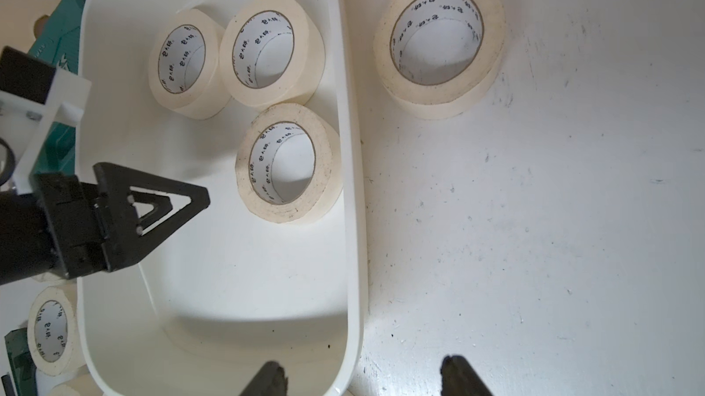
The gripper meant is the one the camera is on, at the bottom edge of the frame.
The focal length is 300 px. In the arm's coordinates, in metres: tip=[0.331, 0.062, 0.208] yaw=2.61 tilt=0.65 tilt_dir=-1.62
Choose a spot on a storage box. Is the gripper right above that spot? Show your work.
Storage box: pixel (354, 226)
Spot straight below the gripper: (426, 290)
Gap right in the picture ≈ -0.040 m
Gap up in the picture ≈ 0.053 m
Picture right, in the arm's axes = (cos(yaw), sin(yaw)) = (cos(2.61), sin(2.61)) = (-0.862, 0.507)
Picture up, in the arm's axes = (-sin(yaw), cos(yaw)) = (-0.507, -0.862)
Move = gap right × picture right + gap up × picture up = -0.040 × (-0.862, 0.507) + 0.053 × (-0.507, -0.862) = (0.008, -0.066) m
Goal = tip + move = (0.331, 0.062) + (0.008, -0.066) = (0.339, -0.004) m
Length of the move = √(0.008² + (-0.066)²) = 0.066 m
Lined up (within 0.02 m)? 0.066 ≥ 0.02, so no
